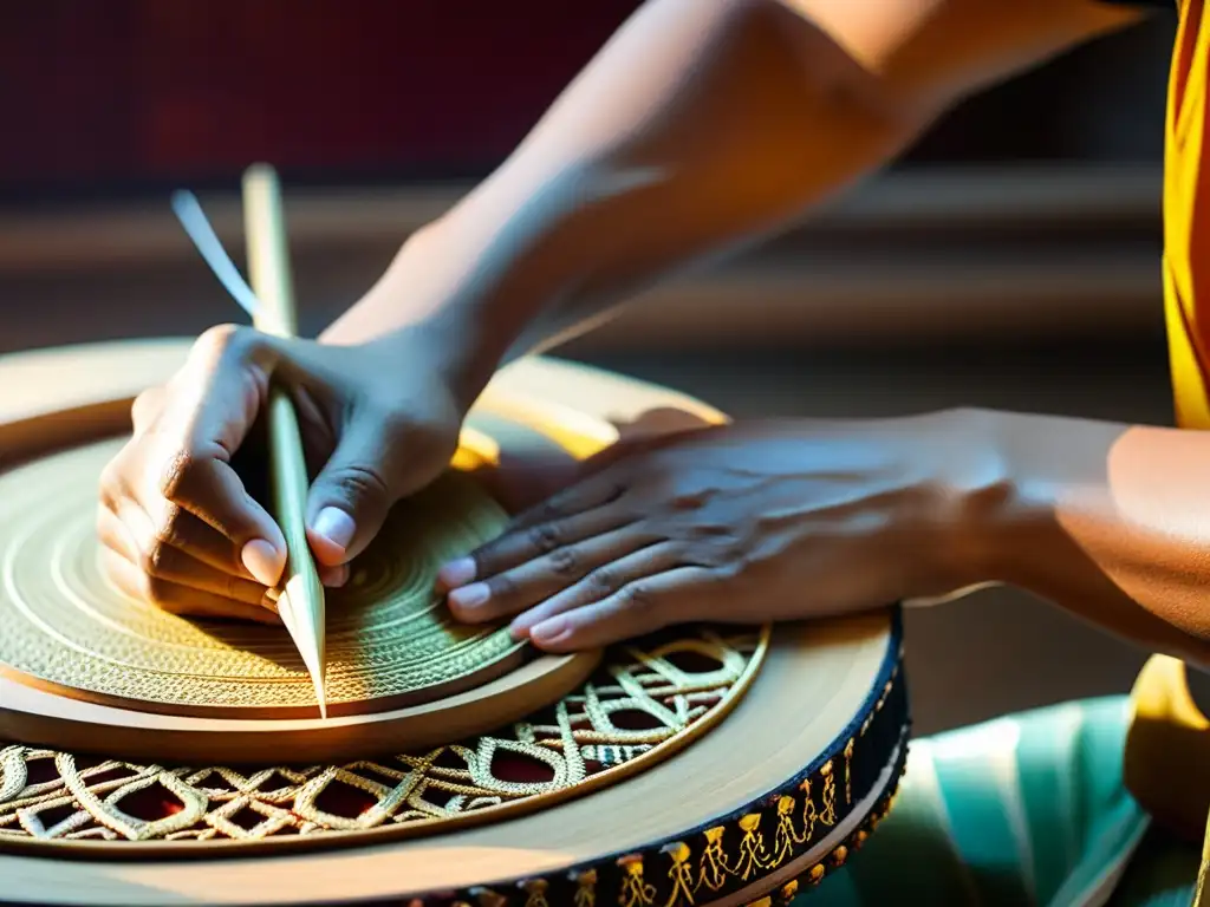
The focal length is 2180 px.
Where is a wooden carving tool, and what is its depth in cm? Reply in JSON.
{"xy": [287, 425], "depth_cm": 65.1}
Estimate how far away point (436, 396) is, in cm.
69.2
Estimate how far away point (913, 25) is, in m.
0.730
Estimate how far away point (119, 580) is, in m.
0.641
